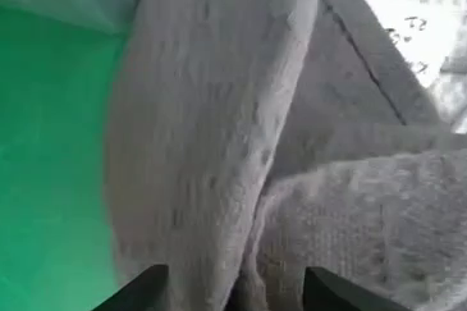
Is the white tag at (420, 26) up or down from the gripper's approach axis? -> It's up in the gripper's frame.
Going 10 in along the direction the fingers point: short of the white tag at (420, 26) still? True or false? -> False
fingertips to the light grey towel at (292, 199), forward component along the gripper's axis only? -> 2.5 cm in the pointing direction.
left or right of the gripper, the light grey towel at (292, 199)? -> I'm going with right.
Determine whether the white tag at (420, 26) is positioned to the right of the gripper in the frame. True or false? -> True
